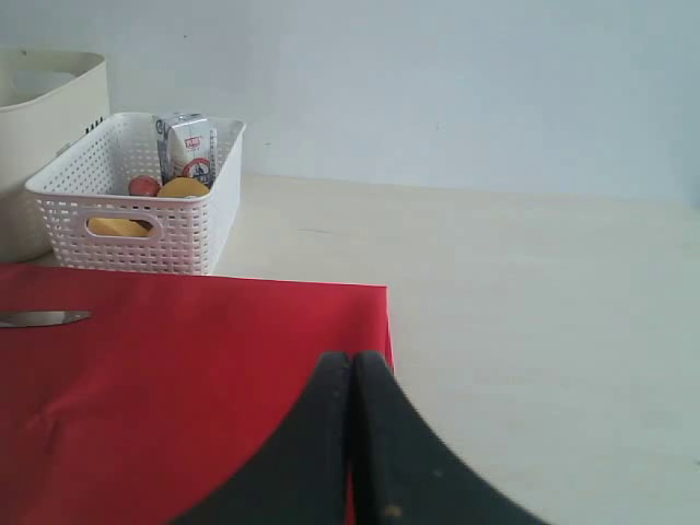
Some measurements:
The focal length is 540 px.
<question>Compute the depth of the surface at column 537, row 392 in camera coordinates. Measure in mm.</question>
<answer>391mm</answer>
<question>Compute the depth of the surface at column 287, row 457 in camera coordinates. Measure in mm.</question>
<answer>76mm</answer>
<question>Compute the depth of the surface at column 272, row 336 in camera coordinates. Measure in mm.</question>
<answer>408mm</answer>
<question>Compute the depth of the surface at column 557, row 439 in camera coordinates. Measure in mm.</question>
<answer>355mm</answer>
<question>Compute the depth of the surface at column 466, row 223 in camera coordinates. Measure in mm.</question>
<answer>614mm</answer>
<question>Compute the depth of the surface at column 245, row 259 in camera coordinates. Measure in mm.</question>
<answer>524mm</answer>
